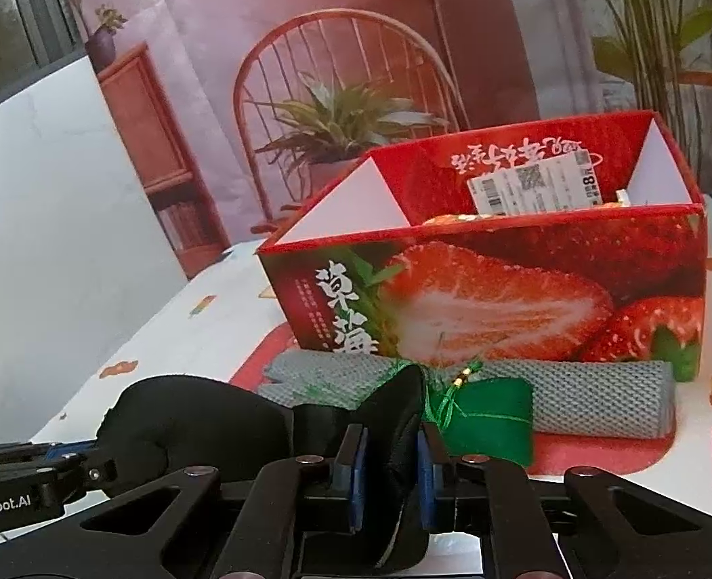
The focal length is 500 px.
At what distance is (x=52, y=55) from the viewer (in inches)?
44.59

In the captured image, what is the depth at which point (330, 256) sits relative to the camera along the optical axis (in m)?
0.348

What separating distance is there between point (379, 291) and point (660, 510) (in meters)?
0.286

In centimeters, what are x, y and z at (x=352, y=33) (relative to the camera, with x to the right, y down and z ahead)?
(-1.0, -39.0, 70.1)

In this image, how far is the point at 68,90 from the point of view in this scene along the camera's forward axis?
1.069 metres

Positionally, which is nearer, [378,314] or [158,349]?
[378,314]

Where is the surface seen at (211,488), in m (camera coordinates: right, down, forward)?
(-0.026, 0.035, 0.083)

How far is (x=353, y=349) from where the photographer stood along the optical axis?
38.9 centimetres

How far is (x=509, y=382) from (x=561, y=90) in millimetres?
517

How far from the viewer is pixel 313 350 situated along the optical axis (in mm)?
402

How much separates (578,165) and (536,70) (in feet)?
0.843

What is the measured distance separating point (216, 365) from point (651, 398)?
0.413m

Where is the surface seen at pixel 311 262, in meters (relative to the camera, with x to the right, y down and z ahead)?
(-0.032, -0.019, 0.358)

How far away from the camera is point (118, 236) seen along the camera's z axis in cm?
123.8

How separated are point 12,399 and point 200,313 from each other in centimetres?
96.0

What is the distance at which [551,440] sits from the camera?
0.291 metres

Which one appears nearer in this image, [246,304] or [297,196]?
[246,304]

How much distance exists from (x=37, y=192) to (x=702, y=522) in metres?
1.385

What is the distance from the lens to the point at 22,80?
1.049 m

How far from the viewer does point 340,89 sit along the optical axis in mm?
764

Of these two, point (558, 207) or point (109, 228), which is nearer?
point (558, 207)

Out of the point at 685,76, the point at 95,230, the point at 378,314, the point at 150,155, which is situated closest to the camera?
the point at 378,314

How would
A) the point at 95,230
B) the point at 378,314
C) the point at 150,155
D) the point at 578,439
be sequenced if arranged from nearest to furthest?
1. the point at 578,439
2. the point at 378,314
3. the point at 150,155
4. the point at 95,230
